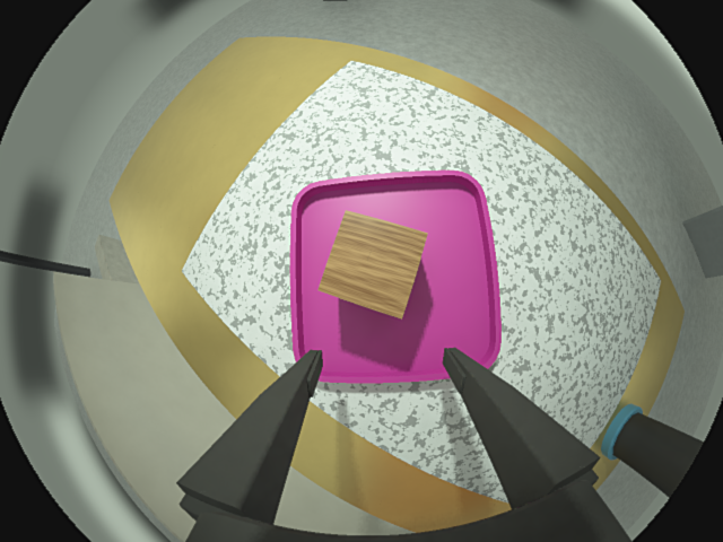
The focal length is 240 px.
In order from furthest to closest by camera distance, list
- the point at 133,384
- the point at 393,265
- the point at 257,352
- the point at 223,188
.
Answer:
the point at 133,384, the point at 223,188, the point at 257,352, the point at 393,265

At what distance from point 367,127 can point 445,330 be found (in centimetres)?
24.0

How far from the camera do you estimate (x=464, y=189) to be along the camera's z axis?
0.22 metres

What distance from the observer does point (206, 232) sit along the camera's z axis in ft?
0.86

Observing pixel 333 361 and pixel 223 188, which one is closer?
pixel 333 361

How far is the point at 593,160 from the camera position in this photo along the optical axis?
811mm

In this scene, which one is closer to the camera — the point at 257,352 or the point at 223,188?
the point at 257,352

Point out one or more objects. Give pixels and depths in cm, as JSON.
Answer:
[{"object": "cube", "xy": [373, 263], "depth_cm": 16.1}, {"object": "tray", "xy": [440, 289], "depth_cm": 21.1}]

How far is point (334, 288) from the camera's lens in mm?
163

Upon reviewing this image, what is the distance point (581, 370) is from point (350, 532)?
574 millimetres

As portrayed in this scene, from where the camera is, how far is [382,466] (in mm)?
197

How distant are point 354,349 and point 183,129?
0.49m

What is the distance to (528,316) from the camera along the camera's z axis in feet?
0.65

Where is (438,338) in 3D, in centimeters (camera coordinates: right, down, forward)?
(7.1, 6.2, 20.6)

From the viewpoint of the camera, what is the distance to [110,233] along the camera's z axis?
130.0cm

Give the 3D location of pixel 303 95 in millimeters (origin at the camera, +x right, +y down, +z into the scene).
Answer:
(-84, -253, 271)

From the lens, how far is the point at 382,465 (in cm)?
19.7

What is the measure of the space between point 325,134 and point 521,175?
0.774 feet
